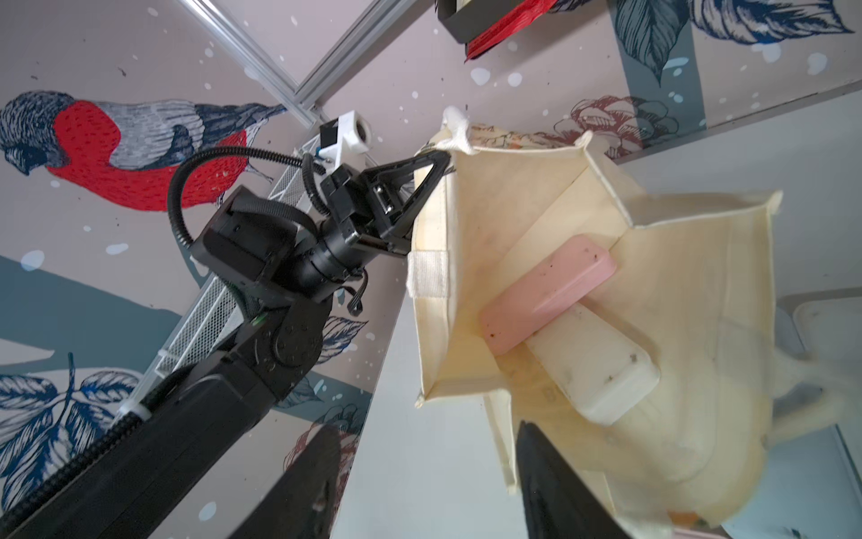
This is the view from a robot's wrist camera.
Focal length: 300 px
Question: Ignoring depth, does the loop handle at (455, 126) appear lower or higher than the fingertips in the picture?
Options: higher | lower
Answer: higher

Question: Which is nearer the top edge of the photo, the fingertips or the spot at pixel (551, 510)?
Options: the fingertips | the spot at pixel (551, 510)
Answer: the fingertips

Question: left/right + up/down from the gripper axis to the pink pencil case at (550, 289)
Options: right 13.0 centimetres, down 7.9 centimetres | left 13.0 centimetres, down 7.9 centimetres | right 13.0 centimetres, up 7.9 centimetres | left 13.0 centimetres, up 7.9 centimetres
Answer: right 13.0 centimetres, down 7.9 centimetres

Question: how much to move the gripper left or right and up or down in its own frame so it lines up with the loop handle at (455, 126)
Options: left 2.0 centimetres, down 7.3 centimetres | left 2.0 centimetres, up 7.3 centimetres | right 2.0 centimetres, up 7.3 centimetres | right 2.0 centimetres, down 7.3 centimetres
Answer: right 2.0 centimetres, up 7.3 centimetres

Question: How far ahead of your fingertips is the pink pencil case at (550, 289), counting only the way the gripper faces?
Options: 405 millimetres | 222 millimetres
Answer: 222 millimetres

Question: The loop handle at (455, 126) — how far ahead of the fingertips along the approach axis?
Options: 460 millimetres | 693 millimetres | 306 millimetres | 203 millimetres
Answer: 203 millimetres

